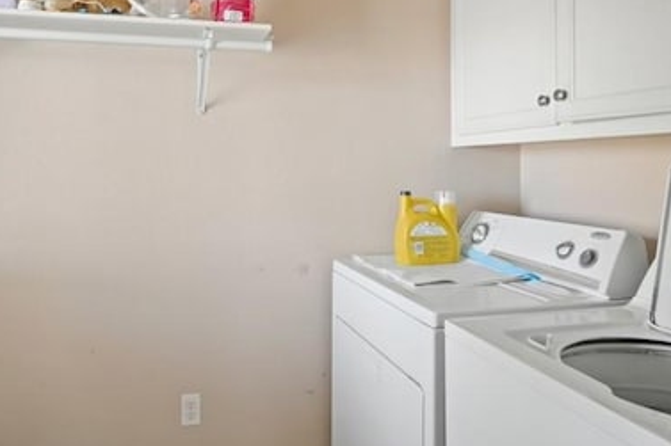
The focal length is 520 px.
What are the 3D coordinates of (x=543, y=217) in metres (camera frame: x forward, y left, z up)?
(2.16, -0.81, 0.03)

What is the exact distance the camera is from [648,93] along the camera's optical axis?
1.29 meters

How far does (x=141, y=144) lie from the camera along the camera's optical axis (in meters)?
1.81

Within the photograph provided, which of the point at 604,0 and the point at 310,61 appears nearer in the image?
the point at 604,0

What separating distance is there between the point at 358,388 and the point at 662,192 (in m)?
1.11

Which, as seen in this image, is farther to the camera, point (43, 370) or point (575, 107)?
point (43, 370)

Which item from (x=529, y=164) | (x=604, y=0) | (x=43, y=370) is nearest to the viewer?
(x=604, y=0)

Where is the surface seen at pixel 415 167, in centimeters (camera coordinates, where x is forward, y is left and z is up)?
(215, -32, 23)

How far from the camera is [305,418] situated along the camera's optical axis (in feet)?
6.98

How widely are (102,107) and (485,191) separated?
156cm

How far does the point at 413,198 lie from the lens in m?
2.01

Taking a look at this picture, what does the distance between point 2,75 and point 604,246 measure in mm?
2024

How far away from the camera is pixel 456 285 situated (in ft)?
5.45

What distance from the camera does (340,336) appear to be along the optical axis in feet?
6.45

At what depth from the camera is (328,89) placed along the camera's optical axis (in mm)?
1998

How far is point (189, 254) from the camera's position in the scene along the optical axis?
1.92 meters

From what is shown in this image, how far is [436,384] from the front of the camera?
139cm

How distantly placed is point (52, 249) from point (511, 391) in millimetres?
1522

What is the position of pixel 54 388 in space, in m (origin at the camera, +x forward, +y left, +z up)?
(1.83, 1.02, -0.59)

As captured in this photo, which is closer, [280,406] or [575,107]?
[575,107]

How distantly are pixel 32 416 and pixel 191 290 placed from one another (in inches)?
27.7

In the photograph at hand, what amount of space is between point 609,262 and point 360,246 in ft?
2.80

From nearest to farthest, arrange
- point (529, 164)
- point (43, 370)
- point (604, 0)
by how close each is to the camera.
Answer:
point (604, 0), point (43, 370), point (529, 164)
